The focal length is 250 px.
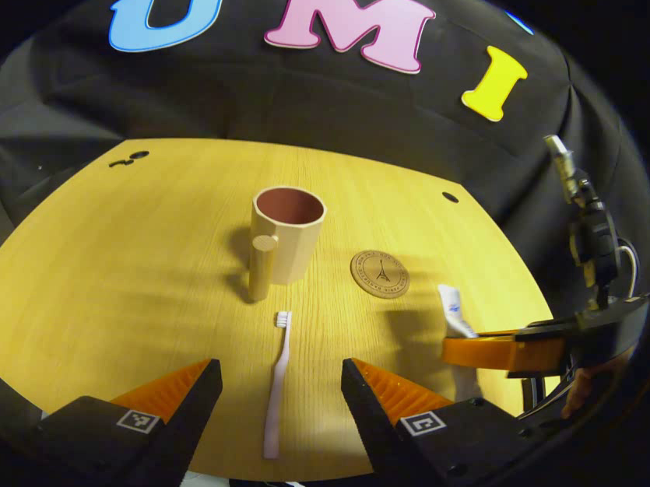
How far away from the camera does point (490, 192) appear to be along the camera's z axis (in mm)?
714

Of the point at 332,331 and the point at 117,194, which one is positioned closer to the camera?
the point at 332,331

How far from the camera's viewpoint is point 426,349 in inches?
10.85

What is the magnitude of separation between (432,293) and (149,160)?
65.3 centimetres

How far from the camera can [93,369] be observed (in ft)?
0.46

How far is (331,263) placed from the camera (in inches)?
13.69

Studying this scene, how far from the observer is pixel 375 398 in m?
0.10

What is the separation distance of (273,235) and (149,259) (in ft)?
0.60

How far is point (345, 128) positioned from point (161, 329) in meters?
0.61

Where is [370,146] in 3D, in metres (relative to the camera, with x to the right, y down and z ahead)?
(0.131, -0.294, 0.620)

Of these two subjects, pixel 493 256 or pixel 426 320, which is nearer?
pixel 426 320

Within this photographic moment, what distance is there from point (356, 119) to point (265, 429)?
2.229 ft

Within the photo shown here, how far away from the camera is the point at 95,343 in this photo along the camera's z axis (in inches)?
6.38

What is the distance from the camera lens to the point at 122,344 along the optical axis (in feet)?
0.58

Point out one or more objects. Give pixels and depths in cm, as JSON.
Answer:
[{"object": "toothbrush", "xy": [278, 389], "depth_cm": 19.9}]

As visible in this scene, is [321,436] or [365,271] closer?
[321,436]

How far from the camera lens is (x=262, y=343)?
23.5 cm

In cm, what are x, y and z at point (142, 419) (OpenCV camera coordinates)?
(-6.3, 7.4, 5.0)
